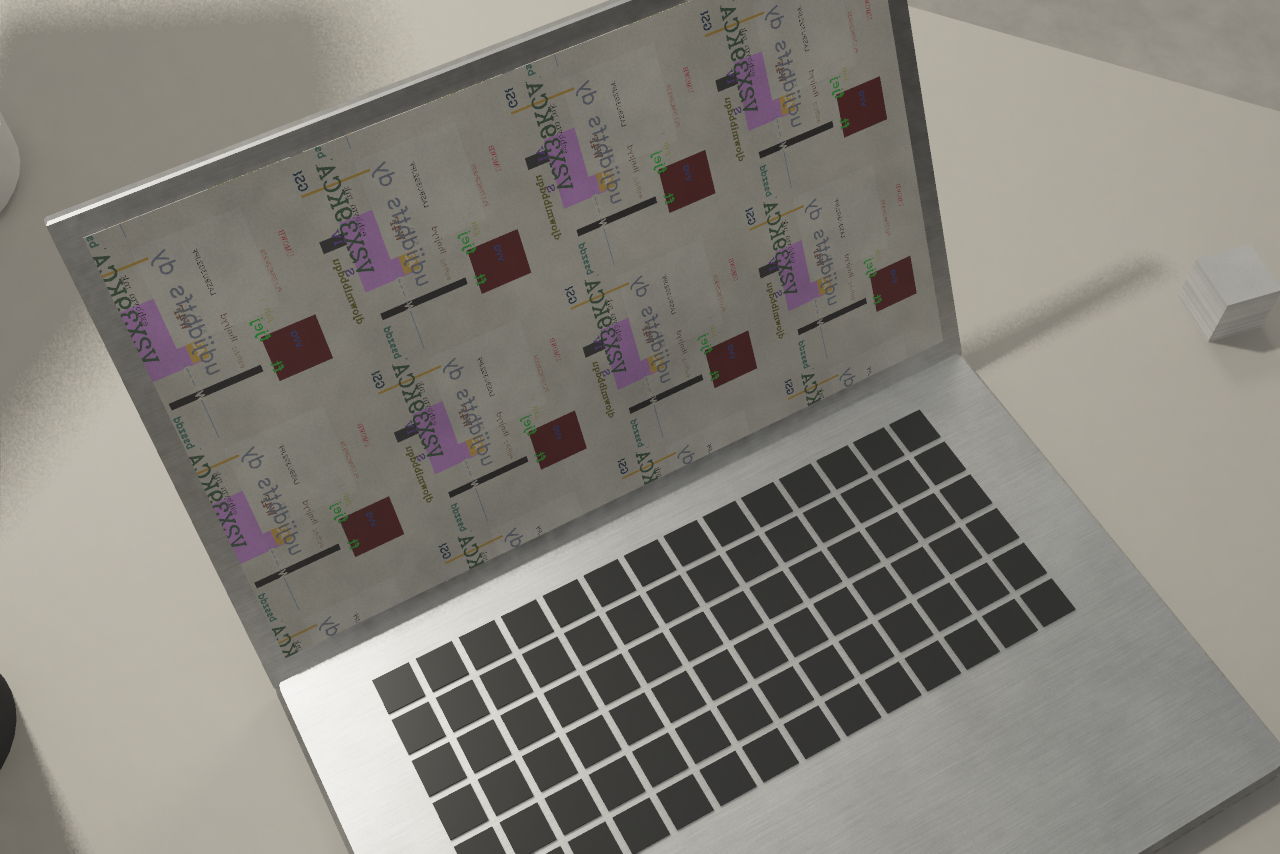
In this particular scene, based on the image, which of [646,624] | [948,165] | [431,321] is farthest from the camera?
[948,165]

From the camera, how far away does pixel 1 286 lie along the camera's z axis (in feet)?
2.350

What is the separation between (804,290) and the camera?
2.064ft

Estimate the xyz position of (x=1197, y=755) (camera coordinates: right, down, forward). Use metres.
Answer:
(0.215, 0.127, 0.577)

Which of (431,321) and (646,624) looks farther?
(646,624)

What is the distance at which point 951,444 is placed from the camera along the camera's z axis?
2.142ft

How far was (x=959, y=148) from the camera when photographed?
2.499 feet

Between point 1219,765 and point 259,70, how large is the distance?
57.4 cm

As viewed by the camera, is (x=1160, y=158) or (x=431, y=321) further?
(x=1160, y=158)

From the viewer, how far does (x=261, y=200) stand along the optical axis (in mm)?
517

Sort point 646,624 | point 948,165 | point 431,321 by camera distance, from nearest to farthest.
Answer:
point 431,321 < point 646,624 < point 948,165

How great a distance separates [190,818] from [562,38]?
1.075 feet

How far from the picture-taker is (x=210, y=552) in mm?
560

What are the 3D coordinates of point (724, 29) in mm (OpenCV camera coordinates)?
(32, -151, 567)

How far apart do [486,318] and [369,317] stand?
4.6cm

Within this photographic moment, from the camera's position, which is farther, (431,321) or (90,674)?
(90,674)

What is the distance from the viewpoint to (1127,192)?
0.745 metres

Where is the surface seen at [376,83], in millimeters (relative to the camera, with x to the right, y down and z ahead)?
(-139, -181, 788)

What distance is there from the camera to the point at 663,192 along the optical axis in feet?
1.912

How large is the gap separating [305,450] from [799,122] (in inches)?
9.14

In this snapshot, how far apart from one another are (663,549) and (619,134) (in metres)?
0.173

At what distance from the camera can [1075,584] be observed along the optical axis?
0.616 m

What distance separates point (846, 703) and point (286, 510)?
0.229 meters
